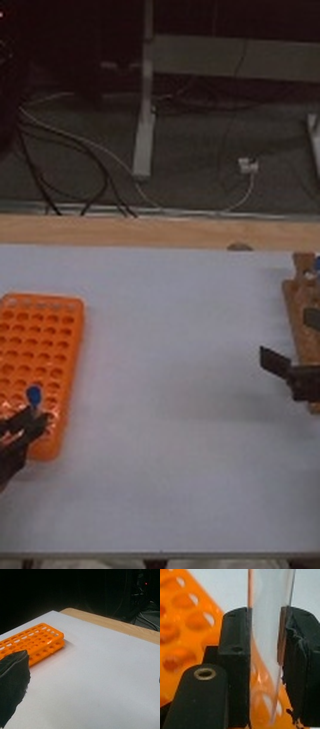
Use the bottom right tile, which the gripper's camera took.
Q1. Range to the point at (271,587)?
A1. ~7.0 cm

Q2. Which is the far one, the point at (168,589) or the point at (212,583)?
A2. The point at (212,583)

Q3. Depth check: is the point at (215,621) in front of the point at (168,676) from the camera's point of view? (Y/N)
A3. N

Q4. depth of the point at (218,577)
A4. ~28.4 cm

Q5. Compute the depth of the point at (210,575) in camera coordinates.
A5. ~28.4 cm

